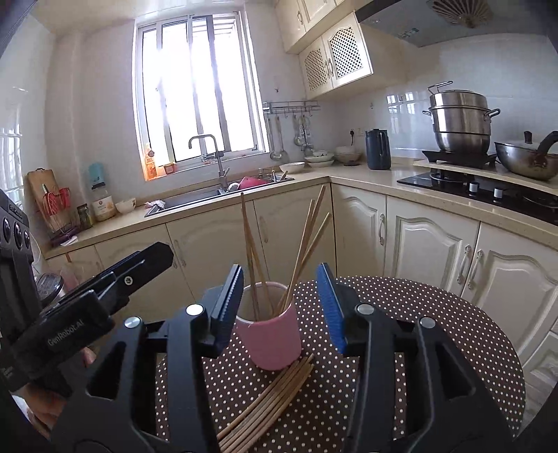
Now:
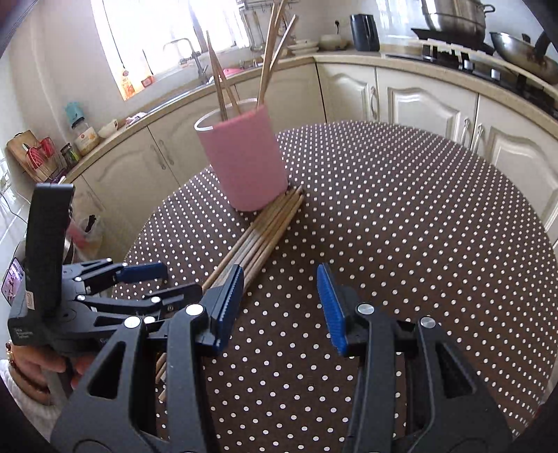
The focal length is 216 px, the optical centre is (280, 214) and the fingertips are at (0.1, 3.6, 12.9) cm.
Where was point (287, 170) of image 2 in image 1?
[302, 334]
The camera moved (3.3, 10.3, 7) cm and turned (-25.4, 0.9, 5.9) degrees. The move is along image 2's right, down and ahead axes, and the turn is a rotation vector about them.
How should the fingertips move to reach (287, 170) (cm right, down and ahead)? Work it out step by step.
In image 1: (302, 334)
Lens distortion: too large to triangulate
Depth by eye: about 30.5 cm
Right of the camera = (x - centre x) * depth / focal length = (287 - 280) * 30.5 / 216 = 1.0 cm
Down from the camera = (y - centre y) * depth / focal length = (170 - 214) * 30.5 / 216 = -6.2 cm
From the fingertips = (right, down, depth) - fingertips = (1.0, -6.2, 30.5) - (0.1, 3.6, 12.9) = (0.9, -9.8, 17.6) cm
Between the fingers? no
